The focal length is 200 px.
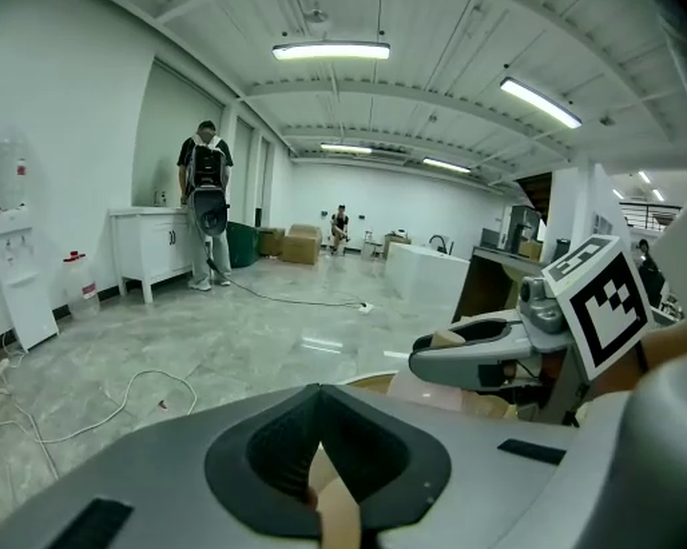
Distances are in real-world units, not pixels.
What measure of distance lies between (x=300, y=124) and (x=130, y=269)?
14.485 feet

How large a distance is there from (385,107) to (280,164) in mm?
2848

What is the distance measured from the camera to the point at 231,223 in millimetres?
2331

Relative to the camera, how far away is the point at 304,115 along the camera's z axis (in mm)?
3518

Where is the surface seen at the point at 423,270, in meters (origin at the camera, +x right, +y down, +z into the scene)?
(0.926, -0.053, 2.310)

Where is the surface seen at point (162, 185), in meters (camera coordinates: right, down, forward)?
(-2.066, -1.104, 1.718)

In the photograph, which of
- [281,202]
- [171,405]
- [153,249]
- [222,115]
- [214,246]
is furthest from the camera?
[281,202]

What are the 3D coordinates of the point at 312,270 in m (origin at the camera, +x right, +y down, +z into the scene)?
(-0.504, -0.068, 3.221)

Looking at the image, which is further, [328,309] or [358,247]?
[358,247]

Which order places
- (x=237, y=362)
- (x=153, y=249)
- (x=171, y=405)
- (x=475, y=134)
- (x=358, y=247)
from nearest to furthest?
(x=171, y=405)
(x=237, y=362)
(x=153, y=249)
(x=475, y=134)
(x=358, y=247)

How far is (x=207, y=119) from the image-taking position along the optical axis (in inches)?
85.84

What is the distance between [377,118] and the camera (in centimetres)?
346.8

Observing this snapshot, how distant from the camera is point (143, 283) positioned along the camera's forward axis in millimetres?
1228

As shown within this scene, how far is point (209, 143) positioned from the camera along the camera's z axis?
149.0 cm

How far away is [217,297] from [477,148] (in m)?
5.592

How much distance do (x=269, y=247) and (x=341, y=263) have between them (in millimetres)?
1478

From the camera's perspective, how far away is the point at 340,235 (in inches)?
206.03

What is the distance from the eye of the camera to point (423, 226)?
17.953ft

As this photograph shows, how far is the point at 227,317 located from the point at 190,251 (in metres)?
1.000

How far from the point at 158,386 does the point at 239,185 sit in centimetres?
382.9

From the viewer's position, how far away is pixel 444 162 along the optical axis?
430.5cm

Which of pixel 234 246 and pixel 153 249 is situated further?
pixel 234 246
